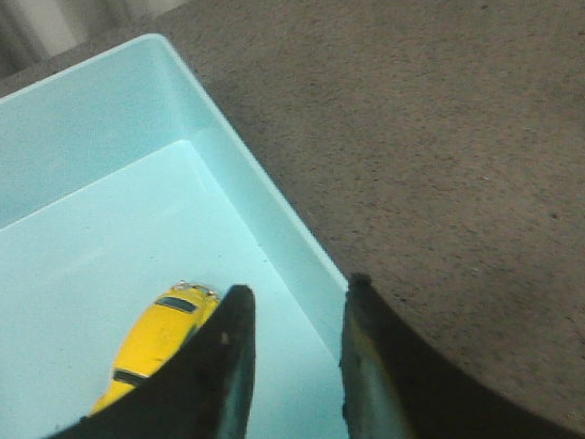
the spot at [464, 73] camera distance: 0.468 m
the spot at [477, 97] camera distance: 0.450 m
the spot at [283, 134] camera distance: 0.445 m
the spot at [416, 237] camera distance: 0.379 m
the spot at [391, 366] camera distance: 0.087 m
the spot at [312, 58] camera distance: 0.497 m
